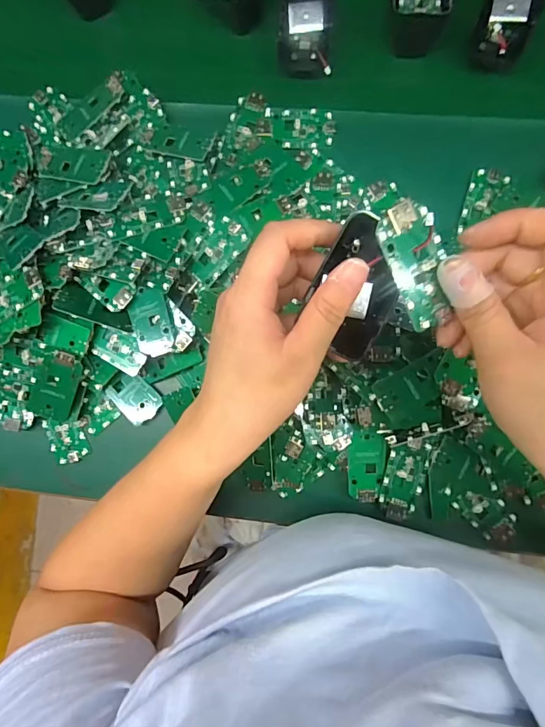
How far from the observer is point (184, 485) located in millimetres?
224

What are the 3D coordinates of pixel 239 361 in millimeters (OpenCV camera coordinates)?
(-16, -1, 202)

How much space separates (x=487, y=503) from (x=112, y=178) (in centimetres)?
39.5

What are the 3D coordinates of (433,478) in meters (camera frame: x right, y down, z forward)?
(0.126, 0.091, 0.330)

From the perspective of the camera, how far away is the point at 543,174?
339 millimetres

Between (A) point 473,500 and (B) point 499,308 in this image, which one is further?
(A) point 473,500

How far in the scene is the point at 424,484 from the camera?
332mm

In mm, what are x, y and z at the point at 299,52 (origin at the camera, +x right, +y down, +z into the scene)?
(23, -261, 367)

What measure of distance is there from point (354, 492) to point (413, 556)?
0.113m

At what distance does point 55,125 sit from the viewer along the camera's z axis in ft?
1.233

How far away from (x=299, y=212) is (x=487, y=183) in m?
0.156

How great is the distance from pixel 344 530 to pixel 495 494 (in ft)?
0.546

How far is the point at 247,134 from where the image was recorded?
36.4 centimetres

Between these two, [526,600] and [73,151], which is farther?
[73,151]

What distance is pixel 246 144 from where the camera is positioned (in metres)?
0.364

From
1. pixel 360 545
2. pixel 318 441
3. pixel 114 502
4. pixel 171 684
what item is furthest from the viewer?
pixel 318 441

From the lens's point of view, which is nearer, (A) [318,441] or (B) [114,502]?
(B) [114,502]

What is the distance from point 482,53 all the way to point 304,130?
0.158 metres

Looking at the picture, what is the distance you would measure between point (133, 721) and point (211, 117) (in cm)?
40.2

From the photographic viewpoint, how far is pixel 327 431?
0.325 metres

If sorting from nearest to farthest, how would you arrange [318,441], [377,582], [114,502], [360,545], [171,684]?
[171,684]
[377,582]
[360,545]
[114,502]
[318,441]

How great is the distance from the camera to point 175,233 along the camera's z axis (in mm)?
329

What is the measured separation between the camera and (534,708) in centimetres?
15.0
